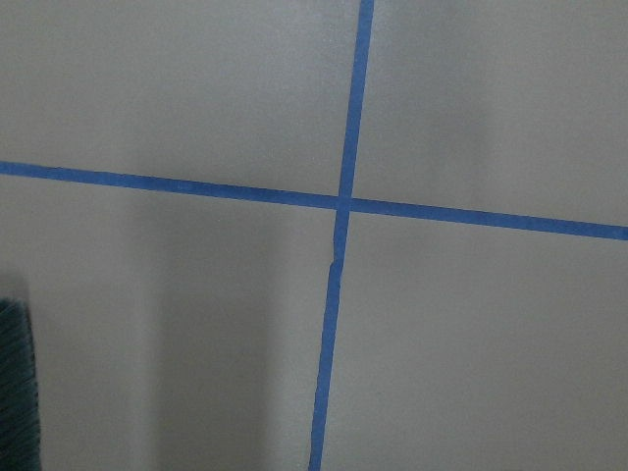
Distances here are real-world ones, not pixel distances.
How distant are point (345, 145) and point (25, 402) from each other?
0.312 meters

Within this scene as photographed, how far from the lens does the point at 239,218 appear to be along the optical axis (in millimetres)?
339

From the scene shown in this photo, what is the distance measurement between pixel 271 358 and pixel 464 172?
7.85 inches

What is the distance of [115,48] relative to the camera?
336mm

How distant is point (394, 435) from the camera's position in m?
0.342

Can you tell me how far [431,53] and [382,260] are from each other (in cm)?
15.4

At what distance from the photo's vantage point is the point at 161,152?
0.339 meters

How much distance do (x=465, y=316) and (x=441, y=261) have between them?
0.045 meters

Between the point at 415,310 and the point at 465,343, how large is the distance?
4.5cm

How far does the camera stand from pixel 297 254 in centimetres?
33.8

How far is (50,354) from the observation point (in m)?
0.349

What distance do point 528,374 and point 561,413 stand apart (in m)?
0.039

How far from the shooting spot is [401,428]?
34.1cm

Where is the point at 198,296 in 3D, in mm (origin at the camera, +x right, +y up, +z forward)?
(-88, -47, 343)

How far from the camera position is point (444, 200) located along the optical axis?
0.333 m

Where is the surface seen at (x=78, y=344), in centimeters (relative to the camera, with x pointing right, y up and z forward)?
(-18.2, -8.5, 34.7)

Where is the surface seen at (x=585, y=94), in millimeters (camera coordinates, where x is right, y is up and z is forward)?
(194, 100, 326)

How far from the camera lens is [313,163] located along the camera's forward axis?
0.335 m
